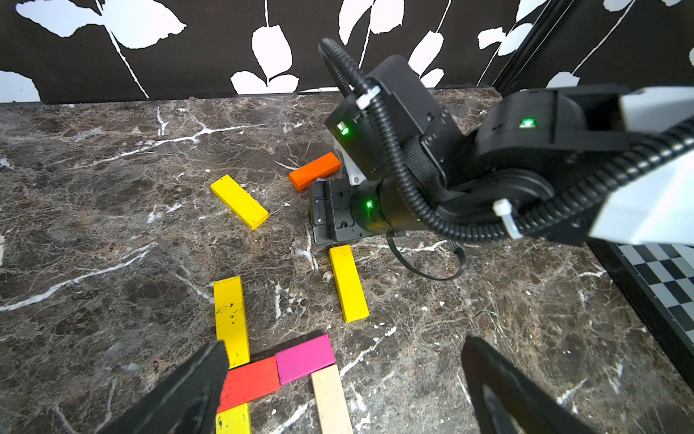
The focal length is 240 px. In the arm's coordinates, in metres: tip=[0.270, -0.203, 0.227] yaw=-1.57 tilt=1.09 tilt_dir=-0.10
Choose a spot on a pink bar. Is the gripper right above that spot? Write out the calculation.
Pink bar: pixel (304, 356)
Going straight down, the gripper lands at: (306, 377)
Error right in the picture ≈ -0.003 m
Error up in the picture ≈ 0.018 m
Picture right, in the arm's axes = (cos(yaw), sin(yaw)) = (cos(-1.57), sin(-1.57)) = (0.001, -1.000)
Picture up, in the arm's axes = (-sin(yaw), cos(yaw)) = (1.000, 0.001)
Move = error right * picture right + error up * picture up = -0.003 * (0.001, -1.000) + 0.018 * (1.000, 0.001) = (0.018, 0.003) m
New position = tip + move = (0.270, -0.203) + (0.018, 0.003) = (0.288, -0.200) m
Length of the move = sqrt(0.018^2 + 0.003^2) = 0.018 m
Lined up (within 0.02 m)? 0.018 < 0.02, so yes
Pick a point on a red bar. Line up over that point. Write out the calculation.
Red bar: pixel (250, 381)
Going straight down, the gripper lands at: (306, 377)
Error right in the picture ≈ -0.056 m
Error up in the picture ≈ -0.003 m
Picture right, in the arm's axes = (cos(yaw), sin(yaw)) = (cos(-1.57), sin(-1.57)) = (0.001, -1.000)
Picture up, in the arm's axes = (-sin(yaw), cos(yaw)) = (1.000, 0.001)
Move = error right * picture right + error up * picture up = -0.056 * (0.001, -1.000) + (-0.003) * (1.000, 0.001) = (-0.003, 0.056) m
New position = tip + move = (0.270, -0.203) + (-0.003, 0.056) = (0.267, -0.147) m
Length of the move = sqrt((-0.003)^2 + 0.056^2) = 0.056 m
Lined up already (within 0.02 m)? 0.056 >= 0.02, so no
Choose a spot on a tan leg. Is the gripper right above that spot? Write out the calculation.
Tan leg: pixel (330, 398)
Going straight down, the gripper lands at: (306, 377)
Error right in the picture ≈ 0.025 m
Error up in the picture ≈ -0.016 m
Picture right, in the arm's axes = (cos(yaw), sin(yaw)) = (cos(-1.57), sin(-1.57)) = (0.001, -1.000)
Picture up, in the arm's axes = (-sin(yaw), cos(yaw)) = (1.000, 0.001)
Move = error right * picture right + error up * picture up = 0.025 * (0.001, -1.000) + (-0.016) * (1.000, 0.001) = (-0.016, -0.025) m
New position = tip + move = (0.270, -0.203) + (-0.016, -0.025) = (0.254, -0.228) m
Length of the move = sqrt((-0.016)^2 + (-0.025)^2) = 0.030 m
Lined up (within 0.02 m)? 0.030 >= 0.02, so no
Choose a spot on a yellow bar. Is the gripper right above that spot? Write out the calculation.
Yellow bar: pixel (231, 319)
Going straight down, the gripper lands at: (306, 377)
Error right in the picture ≈ -0.087 m
Error up in the picture ≈ 0.051 m
Picture right, in the arm's axes = (cos(yaw), sin(yaw)) = (cos(-1.57), sin(-1.57)) = (0.001, -1.000)
Picture up, in the arm's axes = (-sin(yaw), cos(yaw)) = (1.000, 0.001)
Move = error right * picture right + error up * picture up = -0.087 * (0.001, -1.000) + 0.051 * (1.000, 0.001) = (0.051, 0.087) m
New position = tip + move = (0.270, -0.203) + (0.051, 0.087) = (0.321, -0.116) m
Length of the move = sqrt(0.051^2 + 0.087^2) = 0.101 m
Lined up (within 0.02 m)? 0.101 >= 0.02, so no
